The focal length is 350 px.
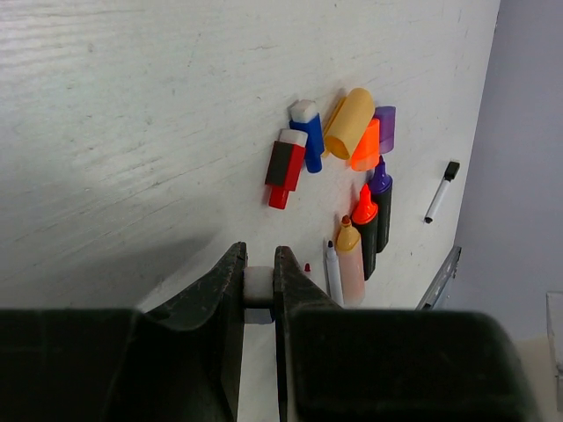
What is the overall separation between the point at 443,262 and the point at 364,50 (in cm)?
61.0

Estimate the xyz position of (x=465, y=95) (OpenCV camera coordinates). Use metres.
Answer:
(0.263, -0.164, 0.472)

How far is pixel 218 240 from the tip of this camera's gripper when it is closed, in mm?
25

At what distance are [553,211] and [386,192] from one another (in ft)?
1.72

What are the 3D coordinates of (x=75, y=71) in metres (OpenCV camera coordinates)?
(-0.057, -0.041, 0.098)

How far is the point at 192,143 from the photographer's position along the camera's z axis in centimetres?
13.7

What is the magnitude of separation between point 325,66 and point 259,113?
0.06 meters

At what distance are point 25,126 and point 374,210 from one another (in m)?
0.23

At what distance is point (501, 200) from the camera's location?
65.0 centimetres

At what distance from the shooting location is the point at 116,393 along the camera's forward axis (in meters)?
0.04

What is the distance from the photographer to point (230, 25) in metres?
0.14

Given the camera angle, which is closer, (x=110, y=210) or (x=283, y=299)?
(x=283, y=299)

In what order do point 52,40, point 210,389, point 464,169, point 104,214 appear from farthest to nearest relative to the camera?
1. point 464,169
2. point 104,214
3. point 52,40
4. point 210,389

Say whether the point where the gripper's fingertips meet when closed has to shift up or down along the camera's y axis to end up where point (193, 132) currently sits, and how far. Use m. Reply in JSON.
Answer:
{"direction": "up", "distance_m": 0.049}

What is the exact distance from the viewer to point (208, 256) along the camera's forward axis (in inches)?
6.32

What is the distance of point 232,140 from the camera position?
153mm

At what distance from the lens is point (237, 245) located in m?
0.14

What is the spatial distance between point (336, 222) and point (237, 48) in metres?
0.15

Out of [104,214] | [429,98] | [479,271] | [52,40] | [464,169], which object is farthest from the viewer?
[479,271]

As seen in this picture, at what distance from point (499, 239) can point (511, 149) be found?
0.19 metres

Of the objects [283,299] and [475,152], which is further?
[475,152]

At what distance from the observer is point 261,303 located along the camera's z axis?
0.382ft

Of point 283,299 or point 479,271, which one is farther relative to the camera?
point 479,271

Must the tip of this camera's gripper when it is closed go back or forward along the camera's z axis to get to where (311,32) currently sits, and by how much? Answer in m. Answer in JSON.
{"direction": "forward", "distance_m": 0.027}

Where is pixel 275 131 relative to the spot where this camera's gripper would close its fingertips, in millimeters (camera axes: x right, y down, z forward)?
(6, -59, 25)

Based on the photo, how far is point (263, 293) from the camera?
11.7 cm

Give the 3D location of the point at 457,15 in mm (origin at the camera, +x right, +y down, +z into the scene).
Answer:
(192, -209, 359)
